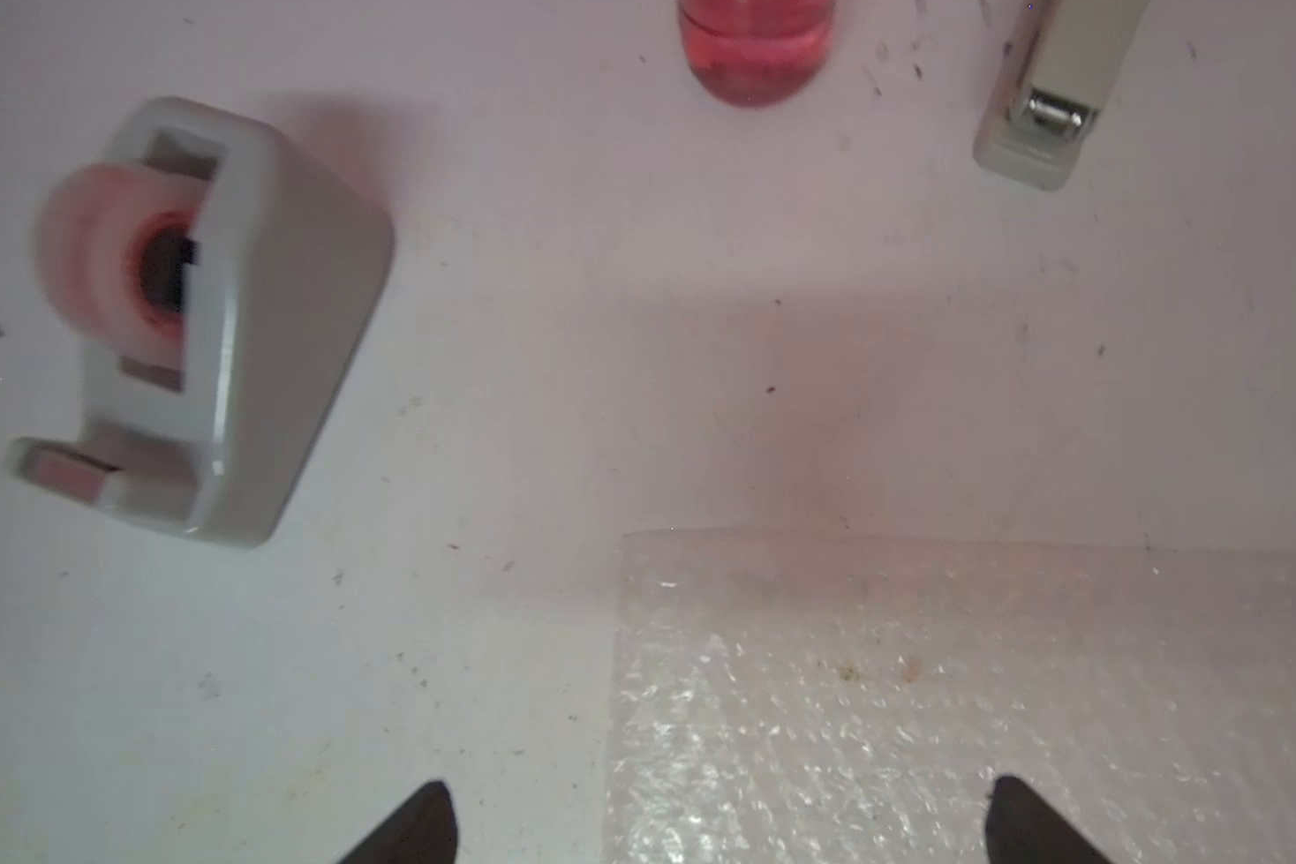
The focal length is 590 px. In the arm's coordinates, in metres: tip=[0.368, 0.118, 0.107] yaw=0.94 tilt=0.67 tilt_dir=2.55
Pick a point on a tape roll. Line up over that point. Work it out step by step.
Tape roll: at (116, 220)
Going straight down, the gripper lands at: (744, 711)
Gap right in the picture ≈ -0.168 m
Gap up in the picture ≈ 0.124 m
Picture right, in the arm's axes = (cos(yaw), sin(yaw)) = (cos(0.94), sin(0.94)) = (0.590, 0.808)
Picture up, in the arm's axes = (-sin(yaw), cos(yaw)) = (-0.808, 0.590)
Move = gap right × picture right + gap up × picture up = -0.168 × (0.590, 0.808) + 0.124 × (-0.808, 0.590) = (-0.199, -0.063) m
Target = tip + move = (0.368, 0.118) + (-0.199, -0.063) = (0.169, 0.055) m
Length of the move = √((-0.199)² + (-0.063)²) = 0.209 m
Lined up before the move (within 0.02 m)? 0.209 ≥ 0.02, so no
